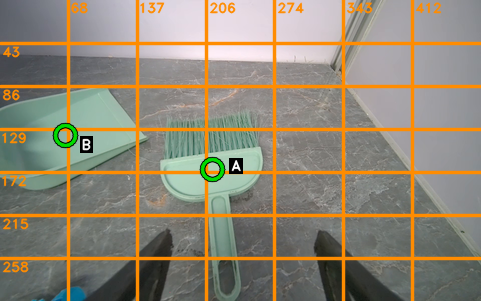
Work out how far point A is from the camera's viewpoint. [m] 0.198m
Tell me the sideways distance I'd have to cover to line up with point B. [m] 0.233m to the left
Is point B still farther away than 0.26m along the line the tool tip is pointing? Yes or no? no
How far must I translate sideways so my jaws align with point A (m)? 0.034m to the left
